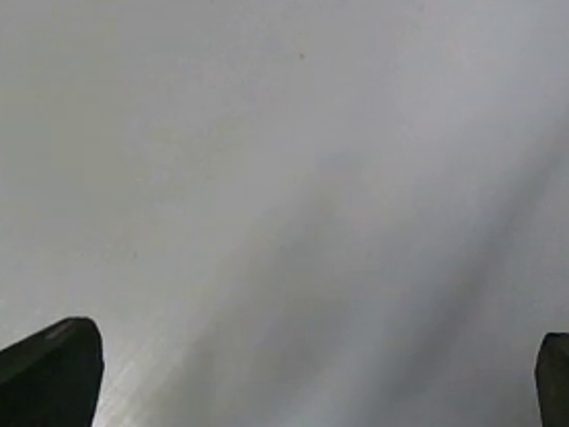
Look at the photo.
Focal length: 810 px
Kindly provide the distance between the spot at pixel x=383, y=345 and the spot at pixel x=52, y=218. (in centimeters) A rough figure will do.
12 centimeters.
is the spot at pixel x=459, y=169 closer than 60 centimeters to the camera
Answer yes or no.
Yes.
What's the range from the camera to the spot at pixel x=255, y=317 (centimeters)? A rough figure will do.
27 centimeters.
